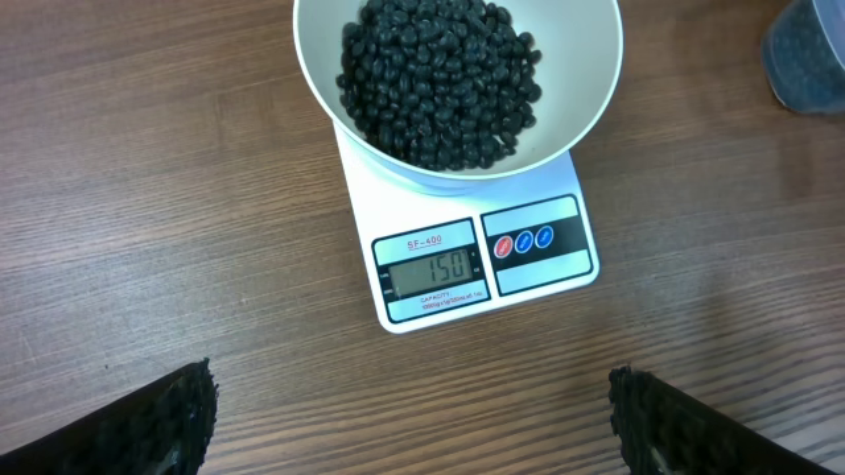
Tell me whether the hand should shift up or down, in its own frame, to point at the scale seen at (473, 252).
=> The gripper should go down.
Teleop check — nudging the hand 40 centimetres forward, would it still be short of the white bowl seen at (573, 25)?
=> No.
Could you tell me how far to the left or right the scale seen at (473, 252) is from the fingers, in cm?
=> Close to 3 centimetres right.
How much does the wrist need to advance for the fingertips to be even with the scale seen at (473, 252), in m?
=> The scale seen at (473, 252) is 0.18 metres ahead.
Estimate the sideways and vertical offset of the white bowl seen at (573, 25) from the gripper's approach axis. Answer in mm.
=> It's 89 millimetres right and 75 millimetres up.
